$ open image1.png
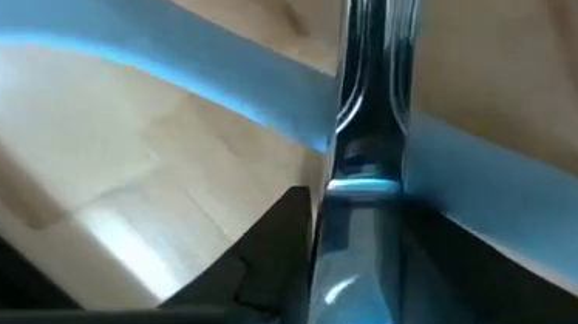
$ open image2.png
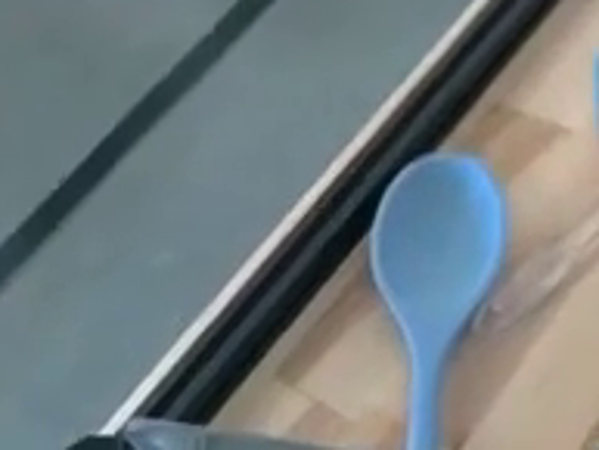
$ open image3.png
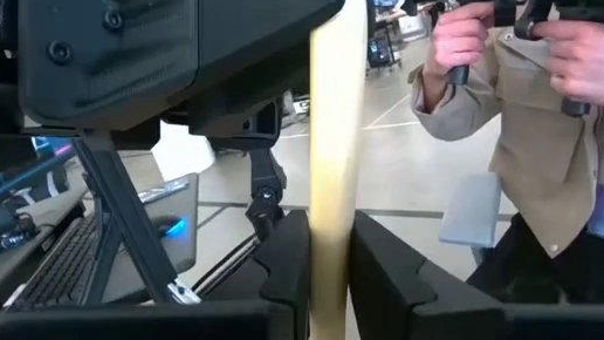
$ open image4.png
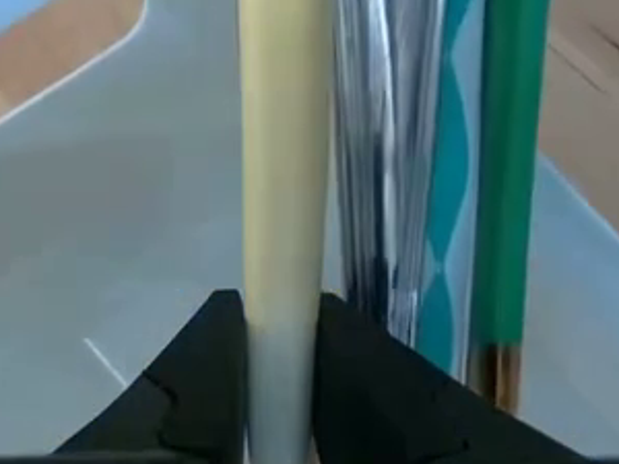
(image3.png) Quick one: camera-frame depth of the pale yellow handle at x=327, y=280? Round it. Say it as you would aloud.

Four inches.

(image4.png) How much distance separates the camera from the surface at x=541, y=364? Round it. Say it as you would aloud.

Six inches.

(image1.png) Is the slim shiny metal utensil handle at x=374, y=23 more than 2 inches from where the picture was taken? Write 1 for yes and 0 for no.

1

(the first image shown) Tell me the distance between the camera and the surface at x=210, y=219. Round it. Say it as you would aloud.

Five inches.

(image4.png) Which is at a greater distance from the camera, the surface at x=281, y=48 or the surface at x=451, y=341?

The surface at x=451, y=341.

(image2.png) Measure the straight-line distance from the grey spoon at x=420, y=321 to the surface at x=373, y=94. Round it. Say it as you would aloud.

Fifty-five inches.

